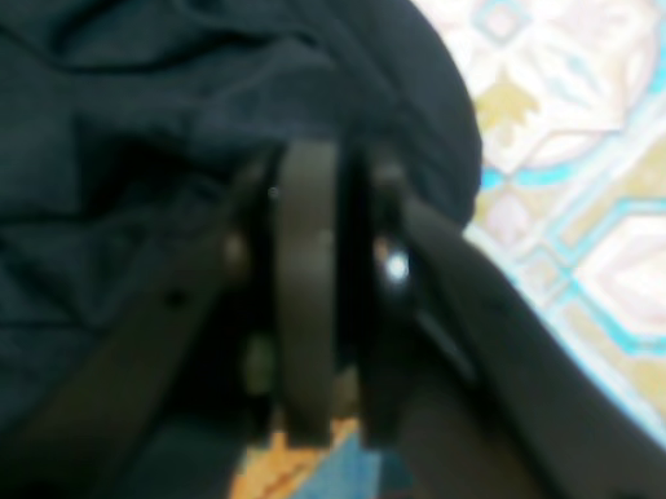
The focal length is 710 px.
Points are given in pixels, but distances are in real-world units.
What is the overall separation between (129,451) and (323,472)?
0.111 meters

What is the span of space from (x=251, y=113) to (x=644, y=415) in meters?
0.111

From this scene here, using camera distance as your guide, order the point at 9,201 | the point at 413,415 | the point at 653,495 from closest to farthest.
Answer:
the point at 653,495, the point at 413,415, the point at 9,201

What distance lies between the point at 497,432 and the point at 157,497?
0.034 metres

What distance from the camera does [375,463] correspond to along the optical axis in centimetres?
16.5

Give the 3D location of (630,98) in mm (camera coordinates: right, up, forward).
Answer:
(73, 37, 174)

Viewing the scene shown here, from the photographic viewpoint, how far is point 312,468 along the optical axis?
0.547 ft

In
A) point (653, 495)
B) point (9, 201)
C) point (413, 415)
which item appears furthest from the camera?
point (9, 201)

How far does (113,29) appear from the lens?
0.546 feet

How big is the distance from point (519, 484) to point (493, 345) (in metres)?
0.015

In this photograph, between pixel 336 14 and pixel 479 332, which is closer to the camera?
pixel 479 332

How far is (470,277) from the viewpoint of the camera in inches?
3.40

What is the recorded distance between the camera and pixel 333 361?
0.322 ft

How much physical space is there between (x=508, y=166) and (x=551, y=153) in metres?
0.011

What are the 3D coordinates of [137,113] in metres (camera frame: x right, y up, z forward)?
(-0.043, 0.030, 0.157)

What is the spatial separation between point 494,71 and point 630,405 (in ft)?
0.282

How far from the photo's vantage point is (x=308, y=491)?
0.166 meters

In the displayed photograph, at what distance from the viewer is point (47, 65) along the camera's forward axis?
6.53 inches

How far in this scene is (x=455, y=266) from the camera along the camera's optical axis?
0.088 meters

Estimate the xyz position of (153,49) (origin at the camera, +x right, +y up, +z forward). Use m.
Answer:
(-0.042, 0.047, 0.164)

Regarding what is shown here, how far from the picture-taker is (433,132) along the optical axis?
157 millimetres

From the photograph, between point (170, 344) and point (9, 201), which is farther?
point (9, 201)
